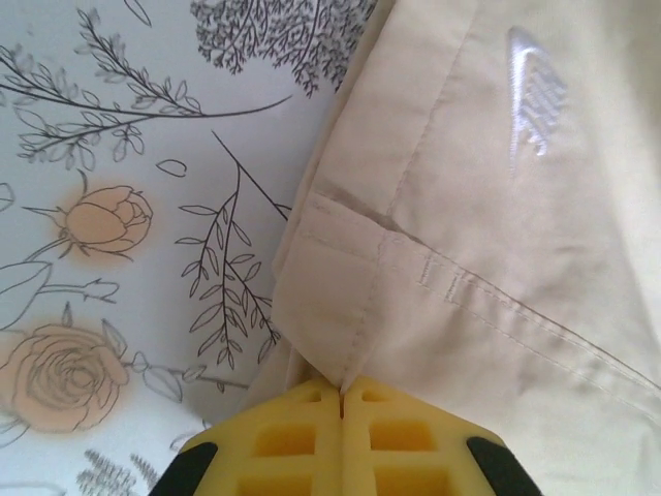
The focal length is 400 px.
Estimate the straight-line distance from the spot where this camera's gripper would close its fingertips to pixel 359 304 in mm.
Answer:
24

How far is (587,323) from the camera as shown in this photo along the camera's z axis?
0.13 m

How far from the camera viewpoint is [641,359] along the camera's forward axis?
0.14 metres

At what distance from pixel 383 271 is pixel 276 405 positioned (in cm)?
4.8

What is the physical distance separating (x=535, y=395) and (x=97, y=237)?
13.5 cm

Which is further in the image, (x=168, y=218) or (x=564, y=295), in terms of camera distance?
(x=564, y=295)

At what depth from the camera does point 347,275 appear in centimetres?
10.6

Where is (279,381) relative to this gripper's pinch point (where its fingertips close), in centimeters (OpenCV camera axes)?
(-1.6, 0.1, 1.2)

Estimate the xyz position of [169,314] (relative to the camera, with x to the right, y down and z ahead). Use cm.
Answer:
(-4.2, 1.7, 10.2)

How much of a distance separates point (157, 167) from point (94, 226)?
0.82 inches

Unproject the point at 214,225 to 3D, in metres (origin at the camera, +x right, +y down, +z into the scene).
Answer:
(-0.031, -0.006, 0.104)

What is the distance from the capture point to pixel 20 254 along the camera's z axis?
0.308ft

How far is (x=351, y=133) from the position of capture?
4.32 inches

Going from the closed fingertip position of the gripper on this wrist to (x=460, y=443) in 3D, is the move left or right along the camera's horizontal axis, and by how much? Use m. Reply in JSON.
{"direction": "right", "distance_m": 0.018}

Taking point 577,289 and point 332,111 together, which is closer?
point 332,111

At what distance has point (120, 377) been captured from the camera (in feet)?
0.33

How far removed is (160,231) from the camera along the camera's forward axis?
3.96 inches

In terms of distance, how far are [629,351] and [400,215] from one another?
10.0 cm

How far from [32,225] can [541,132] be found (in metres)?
0.14

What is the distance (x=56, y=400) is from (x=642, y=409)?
0.602 feet

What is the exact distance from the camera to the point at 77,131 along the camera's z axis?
9.5cm

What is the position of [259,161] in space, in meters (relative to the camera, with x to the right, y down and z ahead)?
(-0.019, -0.023, 0.106)

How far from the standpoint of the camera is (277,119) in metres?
0.11

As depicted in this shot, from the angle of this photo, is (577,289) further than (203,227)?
Yes

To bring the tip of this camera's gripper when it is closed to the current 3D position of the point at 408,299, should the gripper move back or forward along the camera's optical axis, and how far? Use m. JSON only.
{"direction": "forward", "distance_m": 0.020}
